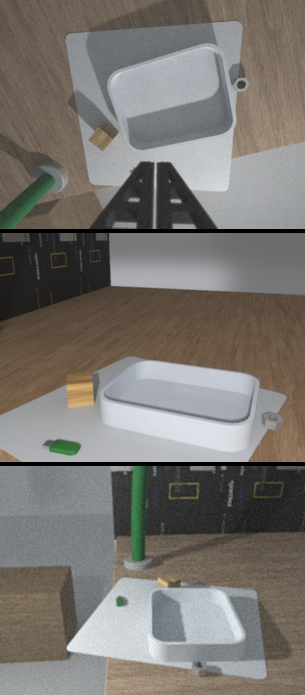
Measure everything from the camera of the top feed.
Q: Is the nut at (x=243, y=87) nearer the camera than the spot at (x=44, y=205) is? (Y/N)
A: Y.
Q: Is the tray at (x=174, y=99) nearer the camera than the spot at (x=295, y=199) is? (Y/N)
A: Y.
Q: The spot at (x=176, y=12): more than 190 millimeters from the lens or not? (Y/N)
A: Y.
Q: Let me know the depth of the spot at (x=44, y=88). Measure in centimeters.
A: 42.4 centimeters from the camera.
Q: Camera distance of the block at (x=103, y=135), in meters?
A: Roughly 0.390 meters from the viewpoint.
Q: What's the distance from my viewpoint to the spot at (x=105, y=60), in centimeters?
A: Close to 38.4 centimeters.
